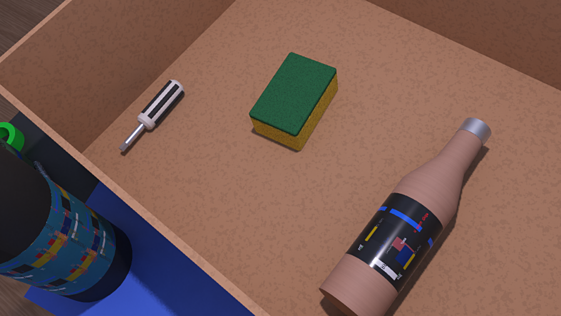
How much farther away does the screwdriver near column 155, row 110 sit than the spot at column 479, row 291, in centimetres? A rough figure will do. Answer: 13 centimetres
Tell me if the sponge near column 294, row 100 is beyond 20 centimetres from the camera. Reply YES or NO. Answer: YES
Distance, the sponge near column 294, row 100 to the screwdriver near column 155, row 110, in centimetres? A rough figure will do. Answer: 17 centimetres
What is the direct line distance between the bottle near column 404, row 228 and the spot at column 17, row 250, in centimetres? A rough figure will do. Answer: 32 centimetres
